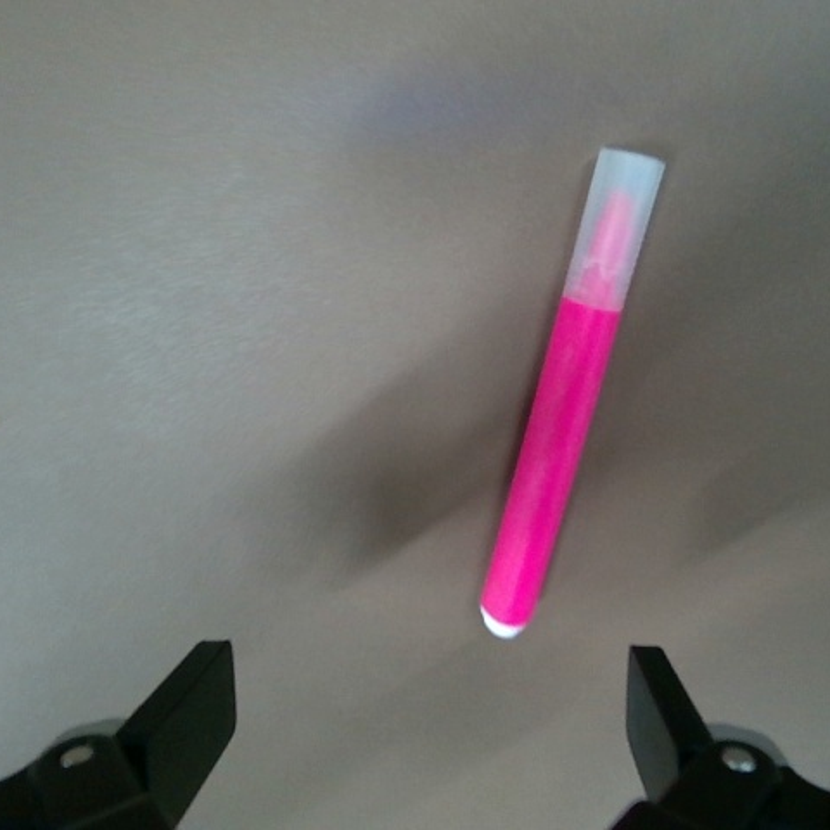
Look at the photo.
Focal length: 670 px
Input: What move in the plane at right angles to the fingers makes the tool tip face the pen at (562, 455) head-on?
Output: 1.3 inches to the right; 1.9 inches up.
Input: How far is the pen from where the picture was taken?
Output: 6.9 inches.
